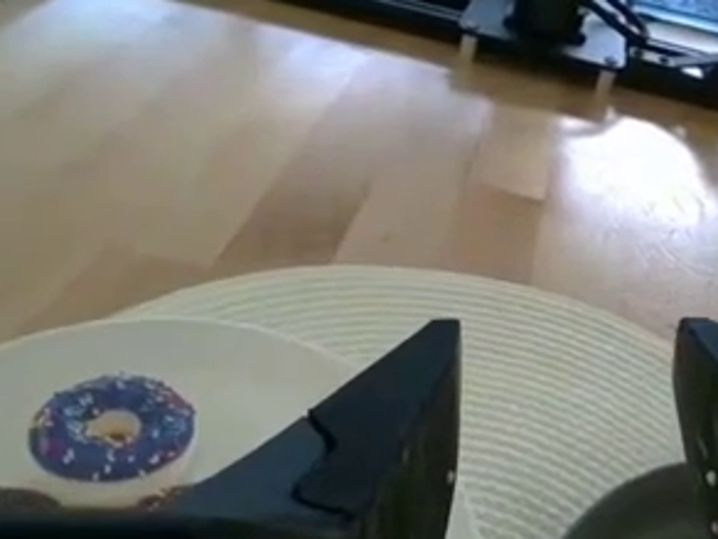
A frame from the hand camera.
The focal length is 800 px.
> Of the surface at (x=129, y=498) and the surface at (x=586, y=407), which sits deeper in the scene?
The surface at (x=586, y=407)
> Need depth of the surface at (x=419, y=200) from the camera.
16.7 inches
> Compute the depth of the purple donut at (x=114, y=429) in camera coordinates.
10.8 inches
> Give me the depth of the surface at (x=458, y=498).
10.1 inches
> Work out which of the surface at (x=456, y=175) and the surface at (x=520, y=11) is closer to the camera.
The surface at (x=456, y=175)
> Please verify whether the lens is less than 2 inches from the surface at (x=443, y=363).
No
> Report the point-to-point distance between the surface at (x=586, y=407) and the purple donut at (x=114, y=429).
6.8 inches
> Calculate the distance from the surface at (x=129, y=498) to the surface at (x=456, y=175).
10.1 inches
